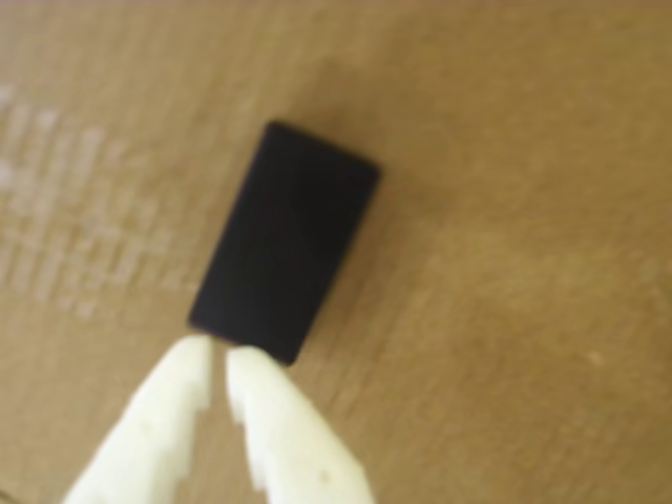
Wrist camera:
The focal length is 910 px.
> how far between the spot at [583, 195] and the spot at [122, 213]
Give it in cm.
8.7 cm
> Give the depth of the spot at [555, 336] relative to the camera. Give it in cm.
17.8 cm
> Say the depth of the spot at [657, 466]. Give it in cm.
18.7 cm
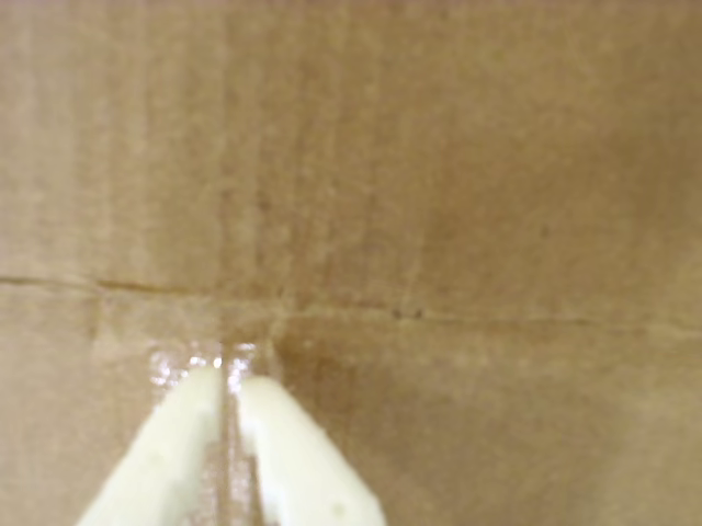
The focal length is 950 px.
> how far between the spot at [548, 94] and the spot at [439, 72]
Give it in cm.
1.3 cm
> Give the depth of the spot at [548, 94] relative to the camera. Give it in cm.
10.6 cm
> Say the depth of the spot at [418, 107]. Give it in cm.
10.5 cm
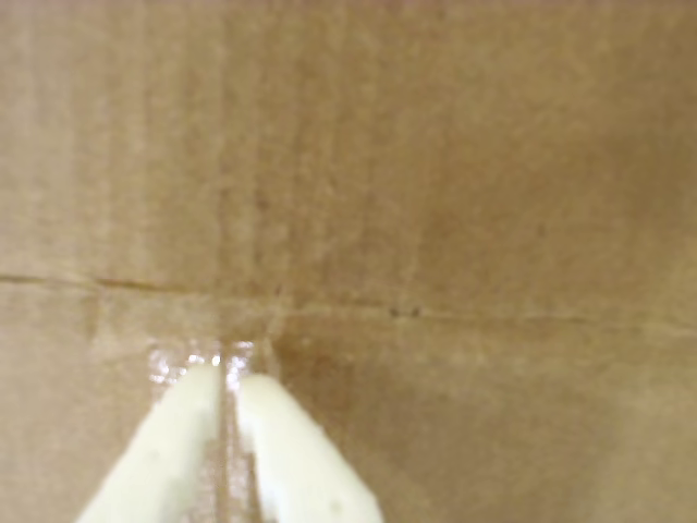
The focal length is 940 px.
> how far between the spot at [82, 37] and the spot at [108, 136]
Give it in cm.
1.1 cm
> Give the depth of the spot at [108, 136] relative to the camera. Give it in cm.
10.4 cm
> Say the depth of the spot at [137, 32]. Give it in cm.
10.1 cm
